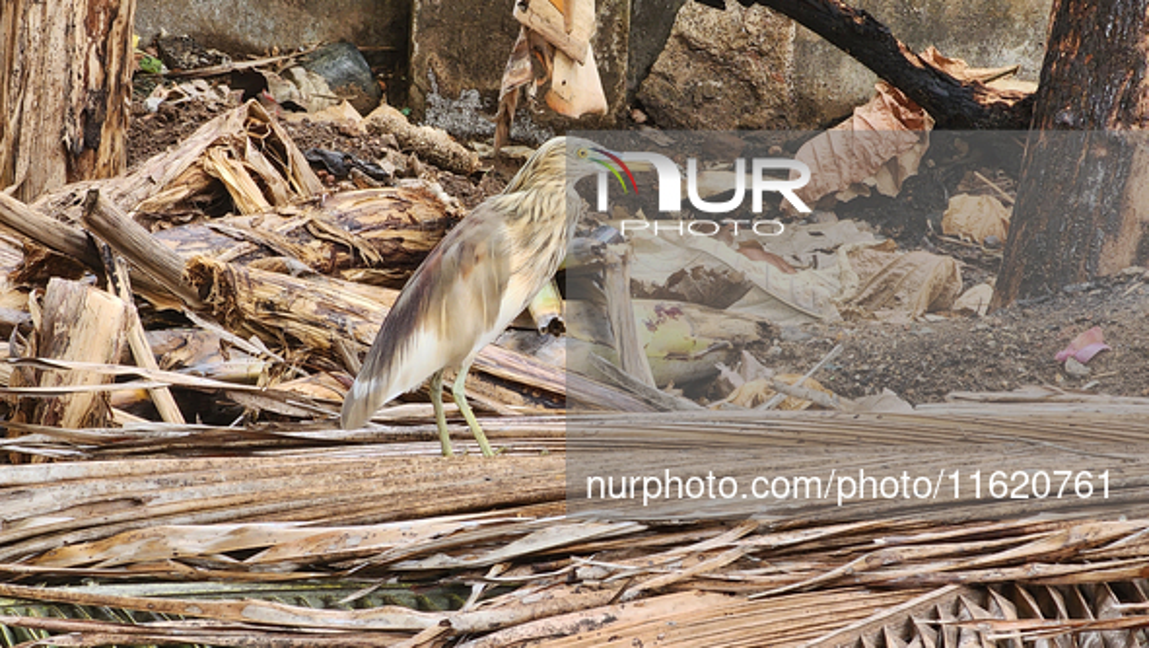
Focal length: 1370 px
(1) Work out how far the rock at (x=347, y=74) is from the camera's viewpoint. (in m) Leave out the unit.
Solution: 1.85
